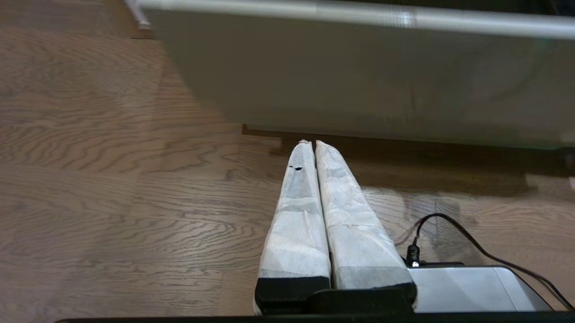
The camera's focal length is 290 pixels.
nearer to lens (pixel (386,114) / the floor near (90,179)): pixel (386,114)
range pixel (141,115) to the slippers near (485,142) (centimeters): not found
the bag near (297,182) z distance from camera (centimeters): not visible
